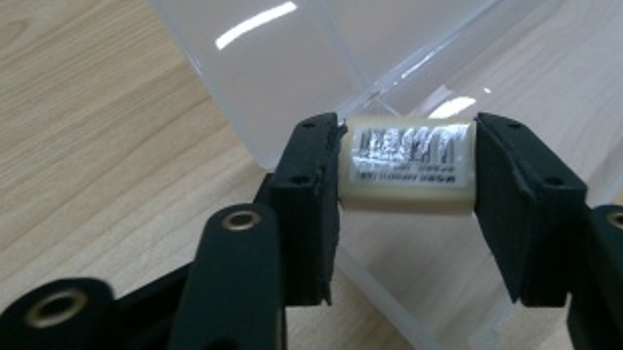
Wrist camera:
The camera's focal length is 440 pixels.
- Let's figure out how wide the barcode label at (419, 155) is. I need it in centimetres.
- Approx. 1.2 centimetres.
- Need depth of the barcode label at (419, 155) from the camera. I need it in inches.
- Approx. 3.7 inches.
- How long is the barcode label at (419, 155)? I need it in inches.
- Approx. 1.0 inches.
